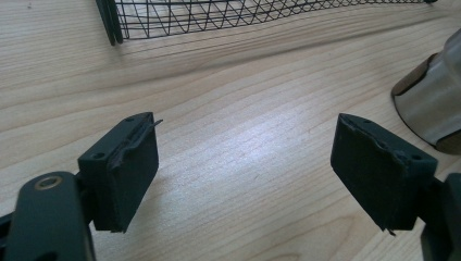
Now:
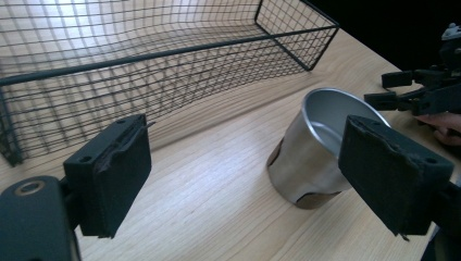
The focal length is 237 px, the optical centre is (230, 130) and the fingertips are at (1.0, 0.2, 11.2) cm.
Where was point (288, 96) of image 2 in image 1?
[407, 26]
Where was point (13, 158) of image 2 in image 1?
[113, 33]
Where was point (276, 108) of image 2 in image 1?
[394, 37]
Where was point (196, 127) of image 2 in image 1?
[303, 42]
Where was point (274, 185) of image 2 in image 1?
[403, 119]
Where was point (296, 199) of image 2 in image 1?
[434, 140]
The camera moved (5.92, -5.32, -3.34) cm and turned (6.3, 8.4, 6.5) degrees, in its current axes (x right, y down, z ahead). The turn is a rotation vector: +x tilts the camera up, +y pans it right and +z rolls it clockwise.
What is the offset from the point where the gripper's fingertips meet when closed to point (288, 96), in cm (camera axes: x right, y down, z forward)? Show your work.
Match in image 1: (407, 26)
Lens distortion: small
Without the rotation = (407, 26) rotated by (-6.3, -8.4, -6.5) degrees = (343, 48)
Disparity in x = 343 - 288 = 55 px
Pixels from centre = 343 - 230 = 113 px
Depth = (focal length * move right - pixels from centre * move ahead) / disparity = (237 * 5.92 - 113 * (-3.34)) / 55 = (1403.04 - (-377.42)) / 55 = 1780.46 / 55 = 32.4 cm
Right of the camera = (x - centre x) * depth / focal length = (288 - 230) * 32.4 / 237 = 7.9 cm
Down from the camera = (y - centre y) * depth / focal length = (96 - 130) * 32.4 / 237 = -4.6 cm
From the fingertips = (right, down, depth) - fingertips = (7.9, -4.6, 32.4) - (1.0, 0.2, 11.2) = (6.9, -4.8, 21.2) cm
Would closing now pinch that exact spot? no
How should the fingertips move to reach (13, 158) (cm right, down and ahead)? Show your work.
Match in image 1: (113, 33)
Lens distortion: small
Without the rotation = (113, 33) rotated by (-6.3, -8.4, -6.5) degrees = (62, 71)
Disparity in y = 71 - 158 = -87 px
Pixels from centre = 71 - 130 = -59 px
Depth = (focal length * move down - pixels from centre * move ahead) / disparity = (237 * (-5.32) - (-59) * (-3.34)) / (-87) = (-1260.84 - 197.06) / (-87) = -1457.9 / (-87) = 16.8 cm
Right of the camera: about -15.6 cm
Down from the camera: about 2.0 cm
From the fingertips = (right, down, depth) - fingertips = (-15.6, 2.0, 16.8) - (1.0, 0.2, 11.2) = (-16.6, 1.8, 5.6) cm
Would closing now pinch that exact spot? no
